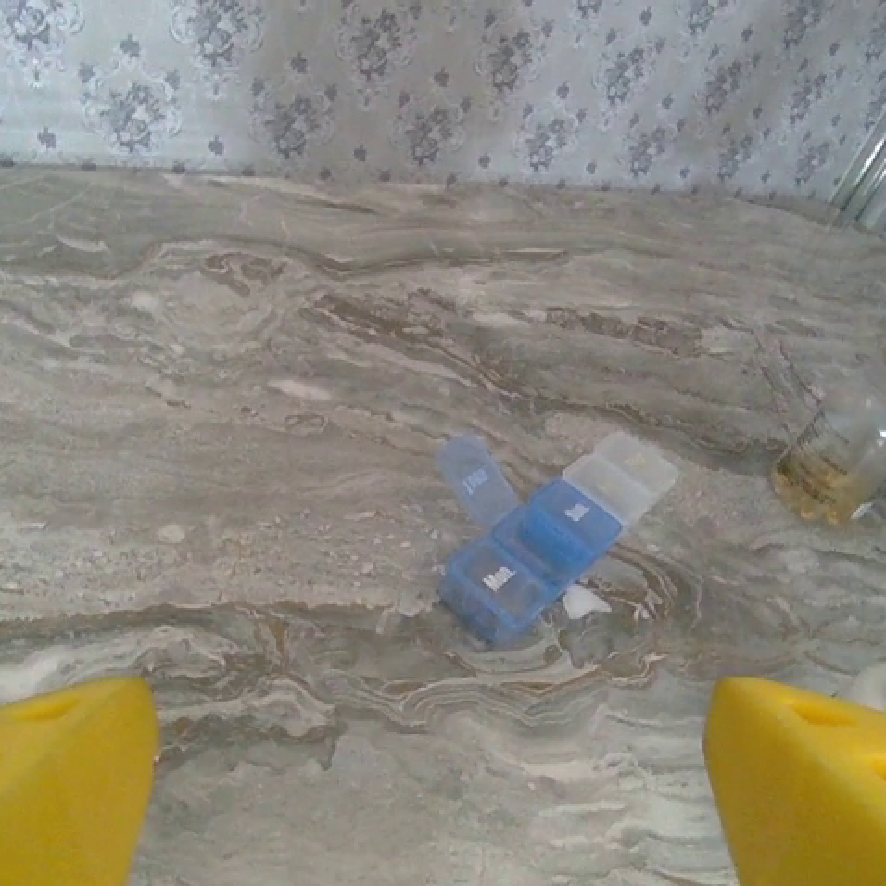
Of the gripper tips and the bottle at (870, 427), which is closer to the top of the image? the bottle at (870, 427)
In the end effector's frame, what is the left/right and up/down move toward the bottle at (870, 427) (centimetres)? right 21.6; down 7.2
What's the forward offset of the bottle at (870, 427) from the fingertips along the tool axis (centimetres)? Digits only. 25.6
